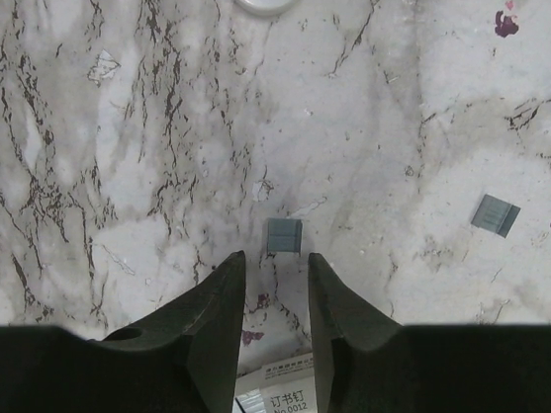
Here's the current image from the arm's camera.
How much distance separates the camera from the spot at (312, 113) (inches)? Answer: About 5.5 inches.
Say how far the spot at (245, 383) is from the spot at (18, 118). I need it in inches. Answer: About 5.2 inches.
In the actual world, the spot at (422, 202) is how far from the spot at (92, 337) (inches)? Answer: About 5.7 inches.
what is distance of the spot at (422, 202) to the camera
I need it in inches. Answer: About 5.8 inches.
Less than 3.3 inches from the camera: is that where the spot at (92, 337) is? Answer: No.
